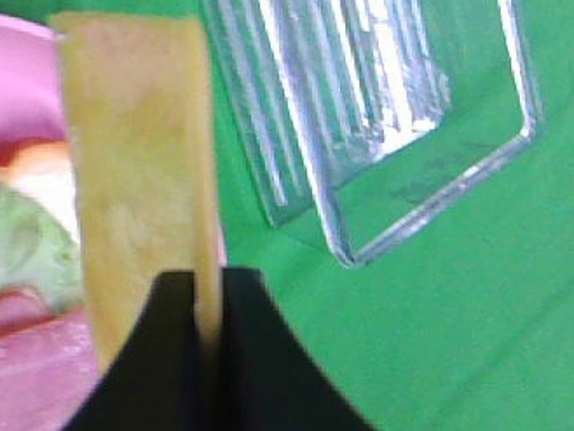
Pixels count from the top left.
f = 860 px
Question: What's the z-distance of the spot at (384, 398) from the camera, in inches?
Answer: Approx. 16.7 inches.

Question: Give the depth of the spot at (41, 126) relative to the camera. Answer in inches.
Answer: Approx. 10.7 inches.

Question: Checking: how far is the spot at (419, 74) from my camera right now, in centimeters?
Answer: Approx. 41.2 centimeters.

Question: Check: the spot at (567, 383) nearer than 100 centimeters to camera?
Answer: Yes.

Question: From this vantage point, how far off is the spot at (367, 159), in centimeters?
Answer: Approx. 39.5 centimeters.

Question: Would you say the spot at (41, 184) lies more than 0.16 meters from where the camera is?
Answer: Yes.

